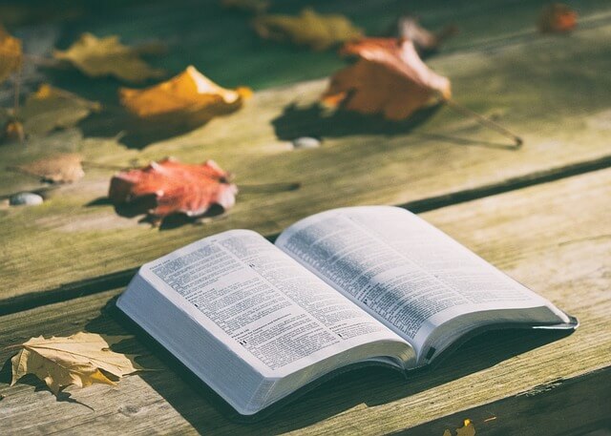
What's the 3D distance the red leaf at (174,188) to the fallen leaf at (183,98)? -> About 158 mm apart.
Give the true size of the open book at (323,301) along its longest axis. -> Around 240 mm, longest side.
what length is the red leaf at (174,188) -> It's about 83 mm long.
